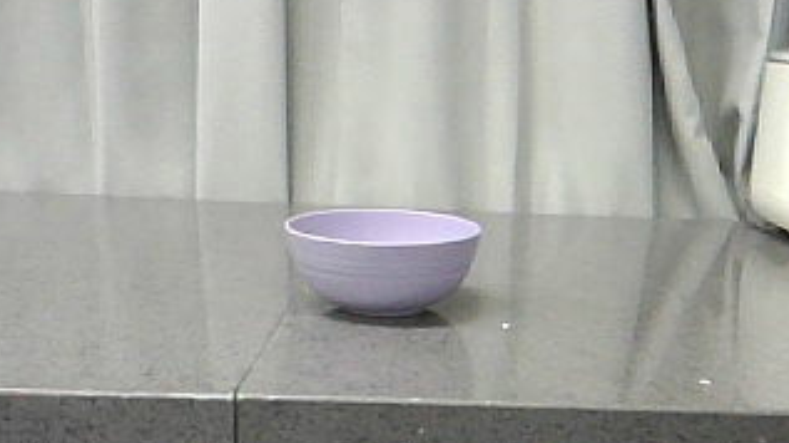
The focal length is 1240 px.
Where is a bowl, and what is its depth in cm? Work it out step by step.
Location: (377, 262)
Opposite edges: (294, 262), (471, 262)
Apparent size = 471 - 294 = 177 px
Physical size ~ 11.6 cm
Depth = focal length * physical size / apparent size = 1240 * 11.6 / 177 = 81.3 cm
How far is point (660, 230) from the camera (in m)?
1.23
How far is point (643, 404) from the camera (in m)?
0.68
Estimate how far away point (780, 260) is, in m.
1.10
